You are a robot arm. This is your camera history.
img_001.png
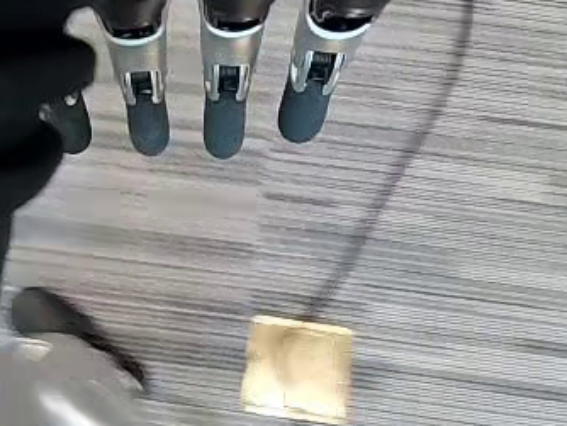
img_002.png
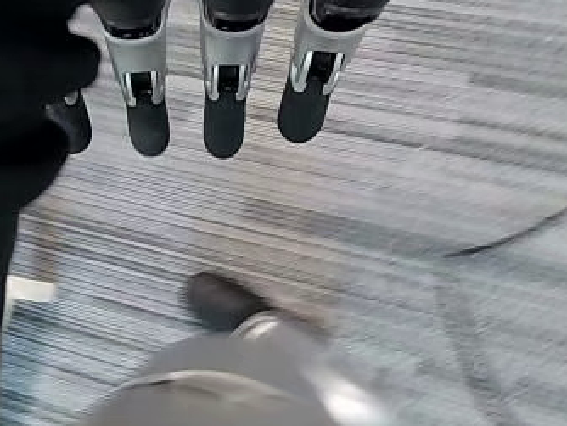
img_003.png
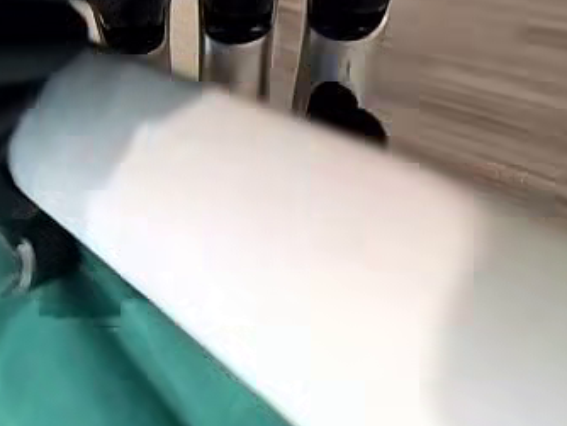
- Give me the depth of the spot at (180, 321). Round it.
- 7 cm
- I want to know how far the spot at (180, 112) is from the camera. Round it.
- 8 cm
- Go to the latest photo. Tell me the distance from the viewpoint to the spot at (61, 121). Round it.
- 8 cm
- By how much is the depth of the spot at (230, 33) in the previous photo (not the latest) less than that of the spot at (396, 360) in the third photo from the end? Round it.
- 50 cm
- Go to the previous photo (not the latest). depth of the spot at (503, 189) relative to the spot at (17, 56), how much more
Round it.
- 55 cm
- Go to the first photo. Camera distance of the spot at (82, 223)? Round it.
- 55 cm
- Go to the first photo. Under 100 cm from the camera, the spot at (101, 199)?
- Yes
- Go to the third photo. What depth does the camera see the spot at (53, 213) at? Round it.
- 8 cm
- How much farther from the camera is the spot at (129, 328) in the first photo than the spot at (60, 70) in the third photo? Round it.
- 47 cm
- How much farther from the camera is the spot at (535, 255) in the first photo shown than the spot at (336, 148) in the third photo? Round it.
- 65 cm
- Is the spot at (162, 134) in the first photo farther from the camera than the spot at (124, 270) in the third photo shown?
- Yes
